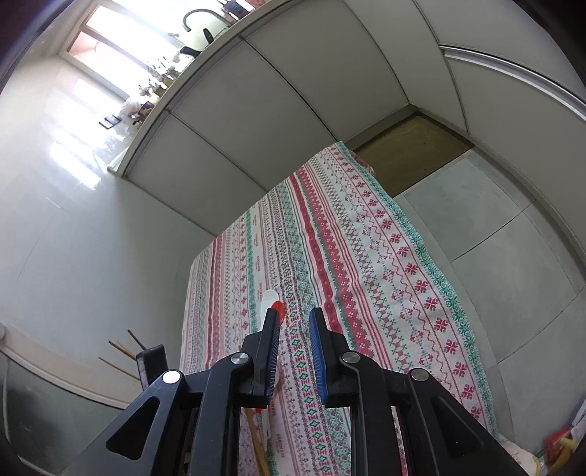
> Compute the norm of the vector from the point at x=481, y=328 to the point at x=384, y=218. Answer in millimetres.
384 millimetres
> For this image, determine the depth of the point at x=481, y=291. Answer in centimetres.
41.4 centimetres
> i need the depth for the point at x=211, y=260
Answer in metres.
0.633 metres
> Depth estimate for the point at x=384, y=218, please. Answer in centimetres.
32.3 centimetres
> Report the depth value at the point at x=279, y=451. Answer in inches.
9.6 inches
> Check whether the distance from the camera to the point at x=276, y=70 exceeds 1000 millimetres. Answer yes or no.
no
